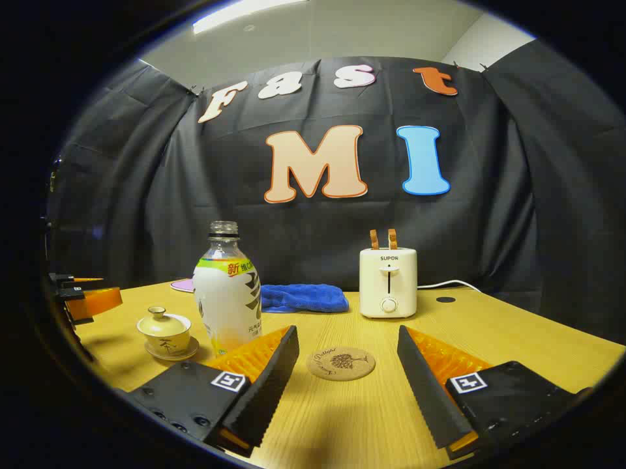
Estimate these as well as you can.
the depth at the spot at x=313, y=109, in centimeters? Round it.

Around 79 cm

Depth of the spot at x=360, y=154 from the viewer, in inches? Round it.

Around 28 in

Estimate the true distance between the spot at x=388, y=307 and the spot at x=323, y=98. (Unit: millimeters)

Around 985 mm

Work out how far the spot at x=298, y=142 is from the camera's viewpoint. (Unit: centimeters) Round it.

Around 79 cm

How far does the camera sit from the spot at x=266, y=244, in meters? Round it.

Around 0.81 m

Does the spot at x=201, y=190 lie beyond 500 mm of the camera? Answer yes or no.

Yes

